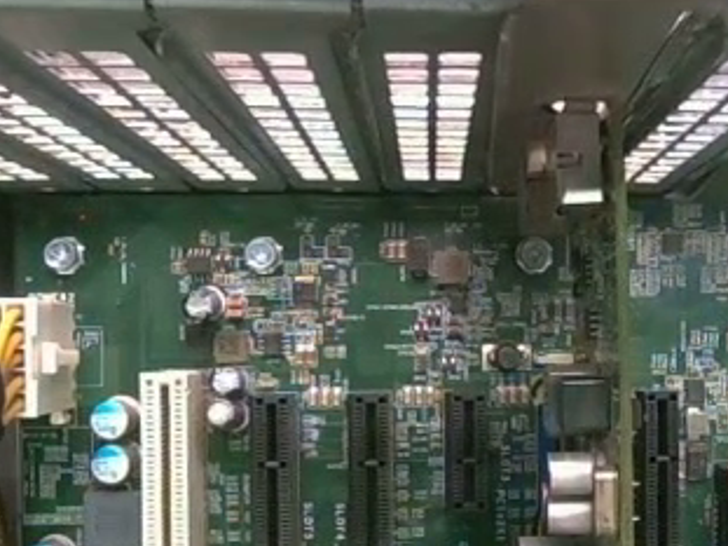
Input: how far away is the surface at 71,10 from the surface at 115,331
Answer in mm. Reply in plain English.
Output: Straight-line distance, the surface at 115,331 to the surface at 71,10: 115 mm.
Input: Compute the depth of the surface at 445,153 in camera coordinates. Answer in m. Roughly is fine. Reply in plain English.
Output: The distance from the camera to the surface at 445,153 is 0.16 m.
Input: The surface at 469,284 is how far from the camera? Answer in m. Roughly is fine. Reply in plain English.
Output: The surface at 469,284 has a depth from the camera of 0.20 m.
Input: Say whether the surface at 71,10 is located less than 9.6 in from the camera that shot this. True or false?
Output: true
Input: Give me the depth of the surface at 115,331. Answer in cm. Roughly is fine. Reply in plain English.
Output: Seen from the camera, the surface at 115,331 lies at a depth of 21 cm.
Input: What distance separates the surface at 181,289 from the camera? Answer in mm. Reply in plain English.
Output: Along the camera's viewing axis, the surface at 181,289 is 207 mm out.
